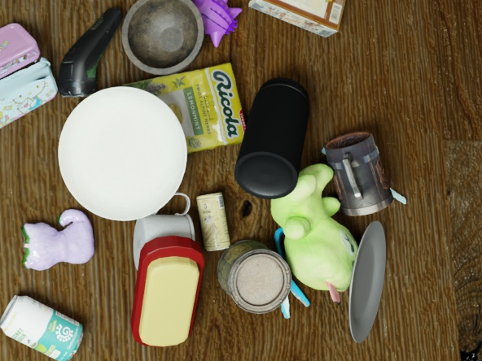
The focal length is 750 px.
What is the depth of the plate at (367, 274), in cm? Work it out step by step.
Edges: (378, 221), (356, 342)
True span parallel to the image plane ≈ 18.0 cm
Span in pixels = sqrt((378 - 356)^2 + (342 - 221)^2) = 123 px
Distance = focal length * true span / span in pixels = 750 * 18.0 / 123 = 109.8 cm
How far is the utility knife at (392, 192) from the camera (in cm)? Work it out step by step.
Edges: (321, 149), (407, 202)
True span parallel to the image plane ≈ 16.0 cm
Span in pixels = sqrt((407 - 321)^2 + (202 - 149)^2) = 101 px
Distance = focal length * true span / span in pixels = 750 * 16.0 / 101 = 118.8 cm
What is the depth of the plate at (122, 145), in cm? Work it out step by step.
Edges: (124, 86), (124, 221)
True span parallel to the image plane ≈ 18.6 cm
Span in pixels = 221 - 86 = 135 px
Distance = focal length * true span / span in pixels = 750 * 18.6 / 135 = 103.3 cm
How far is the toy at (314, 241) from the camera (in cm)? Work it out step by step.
Edges: (297, 178), (339, 300)
True span parallel to the image plane ≈ 18.9 cm
Span in pixels = sqrt((339 - 297)^2 + (300 - 178)^2) = 129 px
Distance = focal length * true span / span in pixels = 750 * 18.9 / 129 = 109.9 cm
